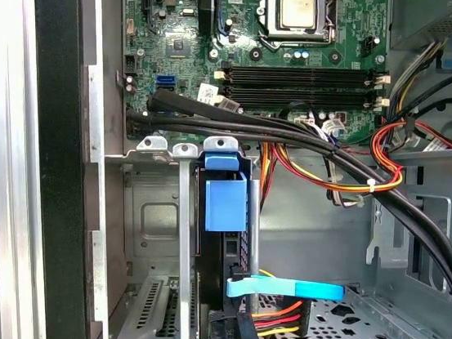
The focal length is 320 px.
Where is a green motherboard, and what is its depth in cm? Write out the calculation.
Position in the image: (163, 45)
Opposite edges: (124, 52), (385, 52)
Span in pixels = 385 - 124 = 261 px
Real span: about 24.5 cm
Depth = focal length * real span / span in pixels = 320 * 24.5 / 261 = 30.0 cm
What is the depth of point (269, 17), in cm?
29.2
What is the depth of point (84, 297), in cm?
15.0
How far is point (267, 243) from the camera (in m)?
0.33
